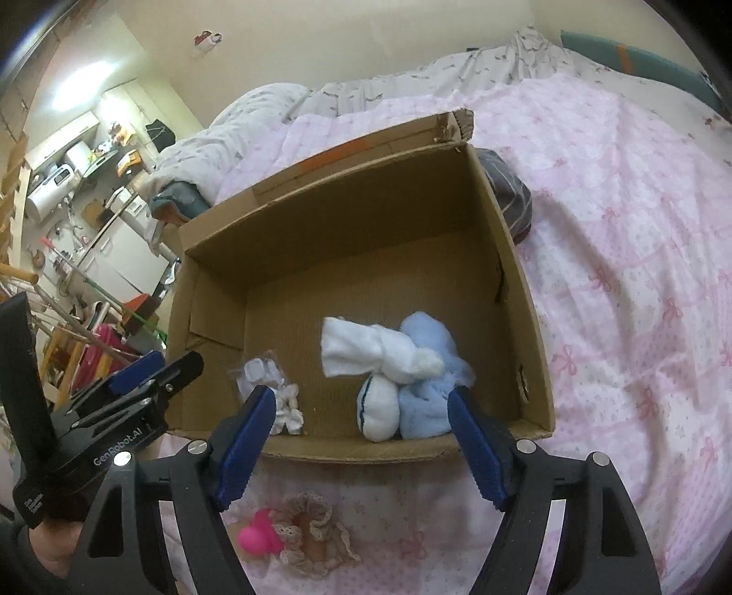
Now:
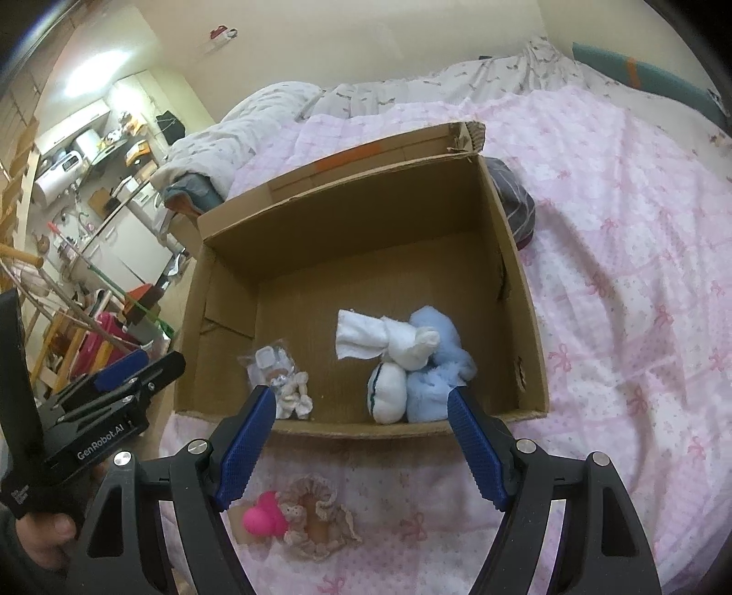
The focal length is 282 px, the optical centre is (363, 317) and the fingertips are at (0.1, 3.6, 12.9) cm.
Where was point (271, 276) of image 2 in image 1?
[259, 284]
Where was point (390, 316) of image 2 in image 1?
[381, 324]
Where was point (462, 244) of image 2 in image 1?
[456, 242]
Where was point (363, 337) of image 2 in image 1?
[351, 347]
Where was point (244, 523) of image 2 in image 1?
[241, 542]
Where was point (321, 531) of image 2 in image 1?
[318, 550]
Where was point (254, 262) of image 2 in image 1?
[239, 271]
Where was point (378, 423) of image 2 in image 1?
[370, 441]
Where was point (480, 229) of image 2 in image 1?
[474, 225]
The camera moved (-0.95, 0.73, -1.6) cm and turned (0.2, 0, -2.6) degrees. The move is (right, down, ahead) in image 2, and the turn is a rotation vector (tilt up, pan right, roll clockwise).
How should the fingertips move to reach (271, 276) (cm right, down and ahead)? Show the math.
In image 1: (259, 284)
Lens distortion: too large to triangulate
Estimated depth ≈ 34.4 cm
Right of the camera ≈ -11.7 cm
Down from the camera ≈ -5.2 cm
Offset = (right, down, depth) - fingertips = (-11.7, -5.2, 34.4) - (0.1, 3.6, 12.9) = (-11.8, -8.8, 21.5) cm
Between the fingers? no
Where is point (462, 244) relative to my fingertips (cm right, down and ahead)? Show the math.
In image 1: (456, 242)
Lens distortion: small
With the camera's turn undone = (456, 242) rotated by (-0.2, 0, 2.6) degrees = (459, 247)
Parallax in x = 459 - 462 = -3 px, too small to triangulate
Estimated depth ≈ 26.4 cm
Right of the camera ≈ 9.9 cm
Down from the camera ≈ -7.3 cm
Offset = (right, down, depth) - fingertips = (9.9, -7.3, 26.4) - (0.1, 3.6, 12.9) = (9.8, -10.9, 13.5) cm
Between the fingers? no
